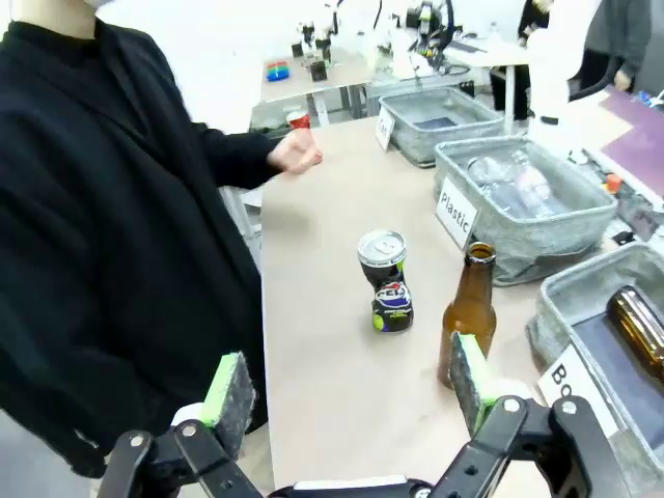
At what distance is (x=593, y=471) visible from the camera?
62 millimetres

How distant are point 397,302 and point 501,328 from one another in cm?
14.7

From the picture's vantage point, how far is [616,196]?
2.283 ft

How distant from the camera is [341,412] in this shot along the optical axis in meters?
0.403

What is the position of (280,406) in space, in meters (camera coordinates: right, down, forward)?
(-0.062, 0.179, 0.419)

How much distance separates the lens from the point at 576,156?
3.025 ft

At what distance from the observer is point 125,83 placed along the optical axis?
354 millimetres

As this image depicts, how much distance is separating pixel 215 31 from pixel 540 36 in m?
2.986

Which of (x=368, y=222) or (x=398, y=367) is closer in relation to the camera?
(x=398, y=367)

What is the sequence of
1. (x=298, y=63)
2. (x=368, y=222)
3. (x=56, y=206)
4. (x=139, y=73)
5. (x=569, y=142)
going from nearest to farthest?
(x=56, y=206) → (x=139, y=73) → (x=368, y=222) → (x=569, y=142) → (x=298, y=63)

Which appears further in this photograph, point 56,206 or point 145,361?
point 145,361

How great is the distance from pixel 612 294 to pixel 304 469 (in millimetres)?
469

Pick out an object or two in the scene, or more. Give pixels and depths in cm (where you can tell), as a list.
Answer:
- black can [384, 281]: 41.9 cm
- basket [415, 104]: 96.1 cm
- red can [299, 121]

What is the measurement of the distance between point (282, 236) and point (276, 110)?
274.8 cm

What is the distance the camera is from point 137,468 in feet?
0.257

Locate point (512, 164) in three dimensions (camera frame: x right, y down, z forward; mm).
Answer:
(349, -176, 664)

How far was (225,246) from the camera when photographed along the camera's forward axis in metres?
0.504

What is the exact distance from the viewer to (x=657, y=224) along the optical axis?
1.914 ft
